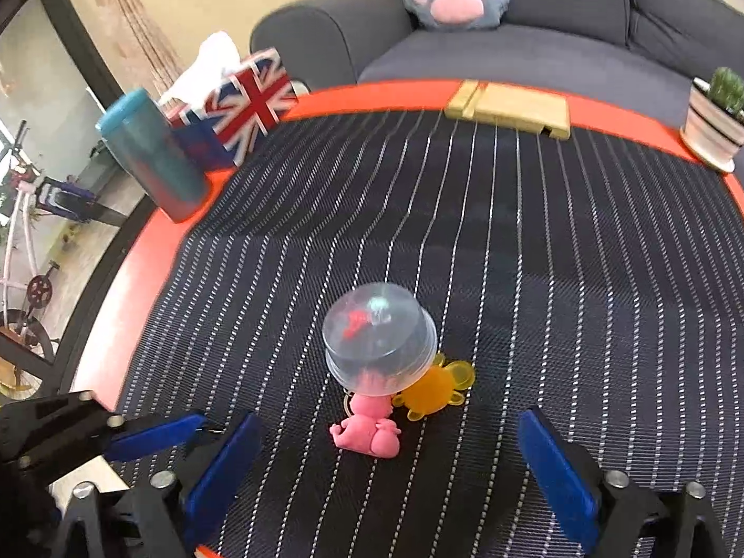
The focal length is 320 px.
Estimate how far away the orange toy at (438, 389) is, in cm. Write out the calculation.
Real size ≈ 4.1 cm
Edge pixels: (408, 419), (466, 362)
Size in the image = √((466 − 408)² + (419 − 362)²) = 81 px
Depth = focal length × real size / size in the image = 320 × 4.1 / 81 = 16.2 cm
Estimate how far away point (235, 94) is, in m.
0.268
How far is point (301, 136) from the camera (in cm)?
31.4
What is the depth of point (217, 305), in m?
0.224
